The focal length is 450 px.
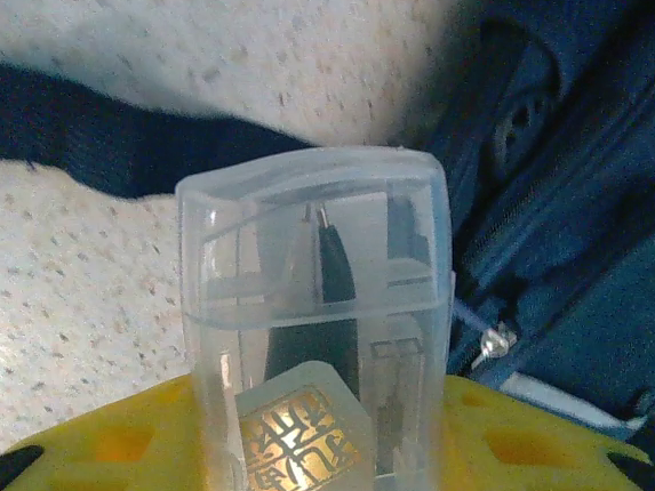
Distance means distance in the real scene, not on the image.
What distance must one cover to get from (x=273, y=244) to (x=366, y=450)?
41 mm

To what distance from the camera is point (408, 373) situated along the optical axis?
8.1 cm

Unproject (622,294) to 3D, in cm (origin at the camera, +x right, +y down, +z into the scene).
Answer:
(11.9, 2.0, 18.2)

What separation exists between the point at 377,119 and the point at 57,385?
0.16 metres

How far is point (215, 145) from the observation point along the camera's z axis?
145mm

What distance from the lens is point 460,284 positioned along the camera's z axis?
6.88 inches

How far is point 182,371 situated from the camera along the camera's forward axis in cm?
19.0

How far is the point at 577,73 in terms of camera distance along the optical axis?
0.16 metres

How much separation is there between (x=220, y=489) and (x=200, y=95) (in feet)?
0.36

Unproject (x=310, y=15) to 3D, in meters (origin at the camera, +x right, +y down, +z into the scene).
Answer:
(-0.006, -0.076, 0.145)

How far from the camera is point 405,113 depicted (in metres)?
0.19

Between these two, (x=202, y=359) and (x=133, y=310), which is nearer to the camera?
(x=202, y=359)

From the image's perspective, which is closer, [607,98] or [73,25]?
[73,25]

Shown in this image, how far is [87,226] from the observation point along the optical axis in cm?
13.8

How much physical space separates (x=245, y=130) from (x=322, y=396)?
0.10 metres

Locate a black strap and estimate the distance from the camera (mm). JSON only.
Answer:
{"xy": [98, 136], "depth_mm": 116}

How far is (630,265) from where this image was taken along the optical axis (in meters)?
0.17

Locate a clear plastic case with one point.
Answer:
(316, 296)

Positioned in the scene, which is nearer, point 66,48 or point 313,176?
point 313,176
